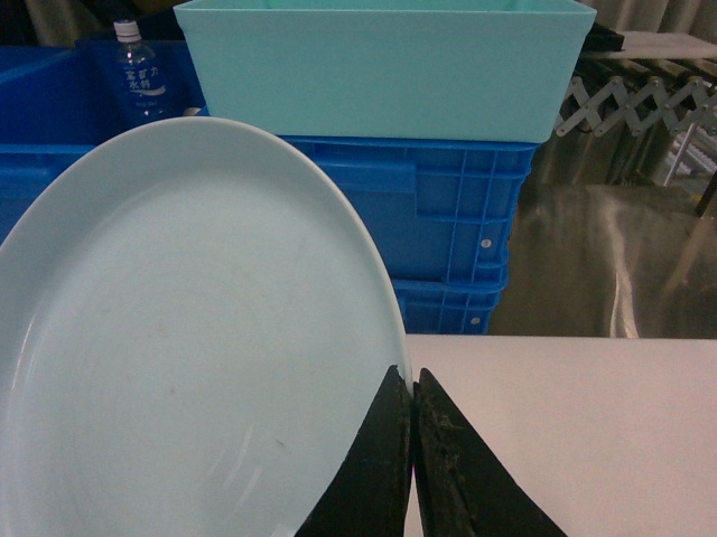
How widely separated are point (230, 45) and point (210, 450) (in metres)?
0.330

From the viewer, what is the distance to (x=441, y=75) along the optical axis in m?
0.353

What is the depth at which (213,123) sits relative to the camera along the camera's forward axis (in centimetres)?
13.2

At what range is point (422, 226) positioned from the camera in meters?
0.445

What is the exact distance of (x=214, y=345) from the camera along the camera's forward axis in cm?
13.7

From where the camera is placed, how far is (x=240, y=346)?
0.437ft

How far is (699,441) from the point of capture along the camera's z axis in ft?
1.298

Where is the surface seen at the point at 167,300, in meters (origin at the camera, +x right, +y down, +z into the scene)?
(-0.064, 0.007, 0.147)

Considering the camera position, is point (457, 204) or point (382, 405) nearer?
point (382, 405)

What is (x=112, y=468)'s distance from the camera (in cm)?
14.0

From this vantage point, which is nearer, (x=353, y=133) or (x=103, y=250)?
(x=103, y=250)

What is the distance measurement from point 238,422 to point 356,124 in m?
0.310

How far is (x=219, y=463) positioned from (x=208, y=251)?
0.064 meters

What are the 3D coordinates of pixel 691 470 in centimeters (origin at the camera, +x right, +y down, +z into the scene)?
(27.4, 16.2, 37.5)

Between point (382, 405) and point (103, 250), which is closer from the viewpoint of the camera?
point (382, 405)

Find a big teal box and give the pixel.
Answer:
(387,62)

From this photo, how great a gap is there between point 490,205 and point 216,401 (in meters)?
0.350

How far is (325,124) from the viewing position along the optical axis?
38.6cm
